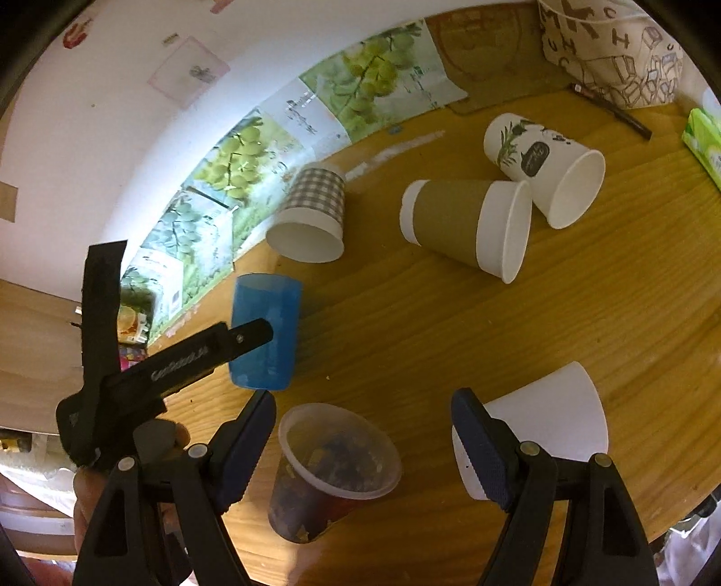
the spot at (246, 271) z distance from camera: 32.6 cm
Euclidean distance the spot at (486, 215) to the spot at (246, 271): 28.7 cm
the spot at (263, 466) distance to camera: 26.0 cm
the spot at (471, 520) distance from lens: 16.3 cm
3D dist the spot at (331, 171) to the spot at (471, 520): 32.6 cm
camera-to-spot at (592, 368) distance: 14.7 cm
